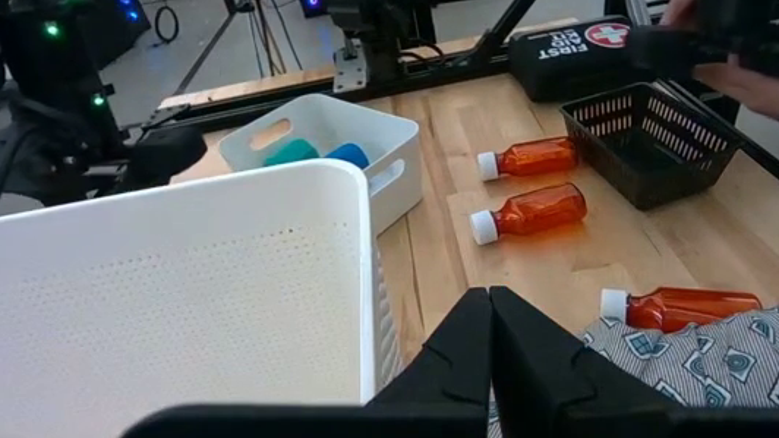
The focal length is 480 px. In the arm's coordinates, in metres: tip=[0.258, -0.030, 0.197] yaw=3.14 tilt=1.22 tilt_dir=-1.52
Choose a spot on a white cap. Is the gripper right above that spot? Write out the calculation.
White cap: pixel (482, 219)
Spot straight below the gripper: below the image
Error right in the image ≈ -0.005 m
Error up in the image ≈ 0.261 m
Image right, in the arm's axes = (cos(yaw), sin(yaw)) = (cos(3.14), sin(3.14)) = (-1.000, 0.002)
Image up, in the arm's axes = (-sin(yaw), cos(yaw)) = (-0.002, -1.000)
Move = error right × image right + error up × image up = -0.005 × (-1.000, 0.002) + 0.261 × (-0.002, -1.000) = (0.004, -0.261) m
New position = tip + move = (0.258, -0.030) + (0.004, -0.261) = (0.262, -0.291) m
Distance to move = √(0.004² + (-0.261)²) = 0.261 m
Lined up (within 0.02 m)? 0.261 ≥ 0.02, so no
